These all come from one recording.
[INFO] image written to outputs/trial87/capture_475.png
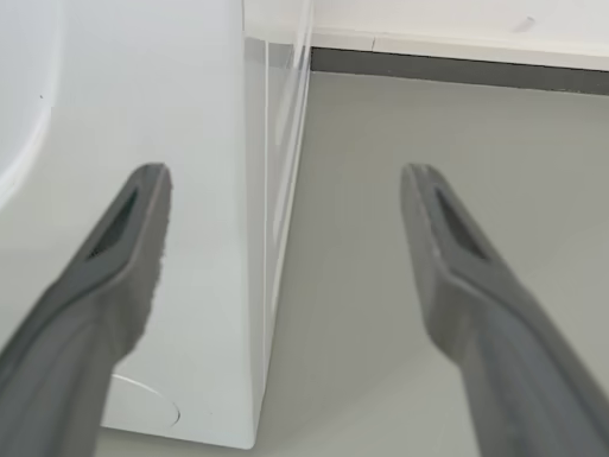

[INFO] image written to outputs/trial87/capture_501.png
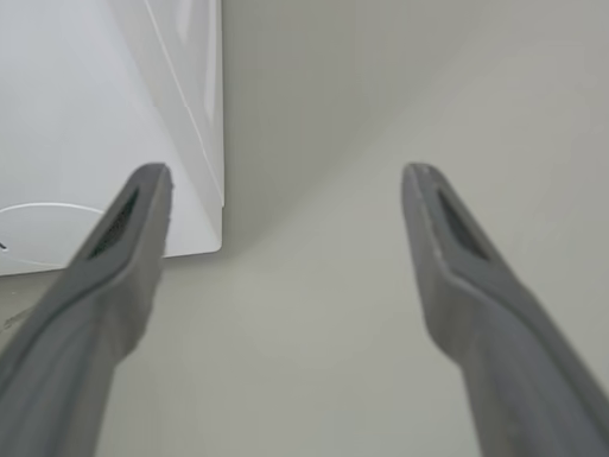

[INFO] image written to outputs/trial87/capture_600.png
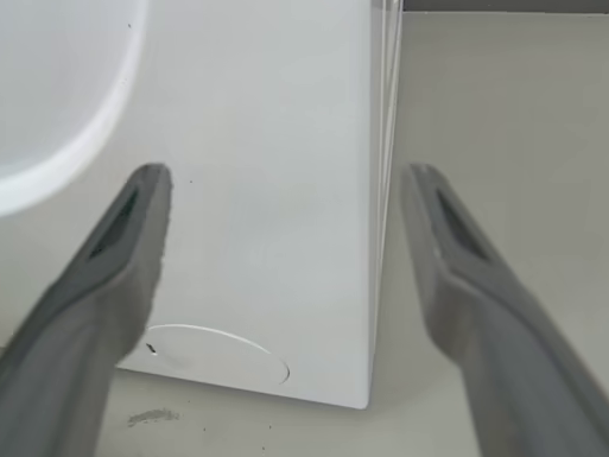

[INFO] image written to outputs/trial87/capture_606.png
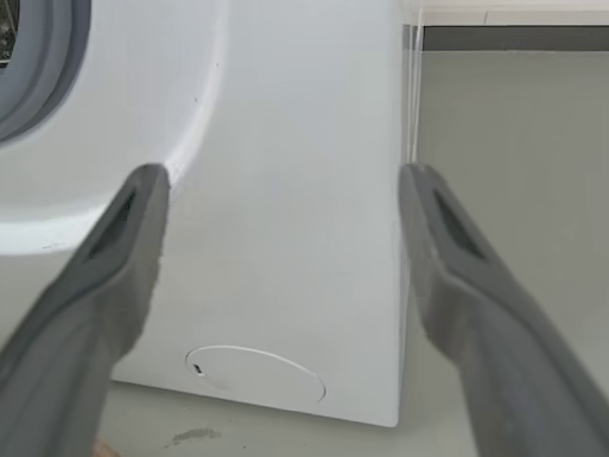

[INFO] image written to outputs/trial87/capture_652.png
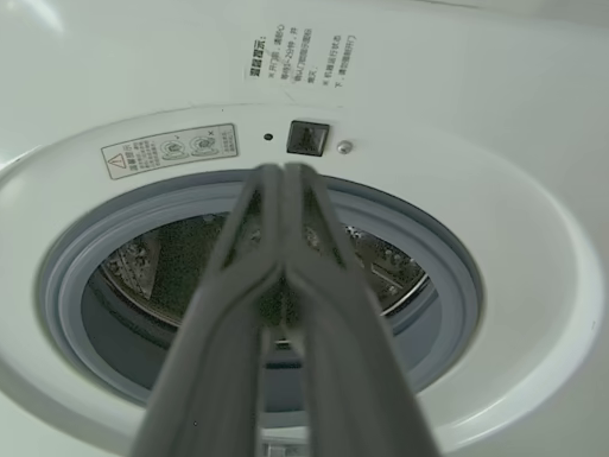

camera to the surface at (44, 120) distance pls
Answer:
About 0.294 m.
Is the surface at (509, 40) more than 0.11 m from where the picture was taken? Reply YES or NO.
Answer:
YES
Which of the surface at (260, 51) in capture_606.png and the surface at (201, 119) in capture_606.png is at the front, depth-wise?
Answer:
The surface at (260, 51) in capture_606.png is nearer the lens.
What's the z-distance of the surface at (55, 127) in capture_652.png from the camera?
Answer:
Estimated at 0.298 m.
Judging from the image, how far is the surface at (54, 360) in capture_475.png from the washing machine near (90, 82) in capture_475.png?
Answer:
Just about 0.180 m.
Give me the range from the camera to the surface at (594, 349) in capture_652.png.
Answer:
The surface at (594, 349) in capture_652.png sits about 0.477 m away.
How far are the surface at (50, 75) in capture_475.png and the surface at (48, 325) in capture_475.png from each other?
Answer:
I get 0.184 m.
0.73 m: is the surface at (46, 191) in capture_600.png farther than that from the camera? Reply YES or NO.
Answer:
NO
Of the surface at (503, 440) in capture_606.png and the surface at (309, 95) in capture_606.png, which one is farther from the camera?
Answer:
Farther: the surface at (309, 95) in capture_606.png
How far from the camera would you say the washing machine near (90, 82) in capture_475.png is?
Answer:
About 0.227 m from the camera.
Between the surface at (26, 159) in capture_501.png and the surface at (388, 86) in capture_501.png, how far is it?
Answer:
Looks like 0.376 m.
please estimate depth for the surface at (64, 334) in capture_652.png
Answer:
Depth: 0.477 m.
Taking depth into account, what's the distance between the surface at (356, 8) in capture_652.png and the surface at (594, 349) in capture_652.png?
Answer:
0.354 m or so.
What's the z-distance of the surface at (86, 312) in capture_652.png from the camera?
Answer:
I'd estimate 0.478 m.
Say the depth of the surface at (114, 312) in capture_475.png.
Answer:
The surface at (114, 312) in capture_475.png sits about 0.084 m away.
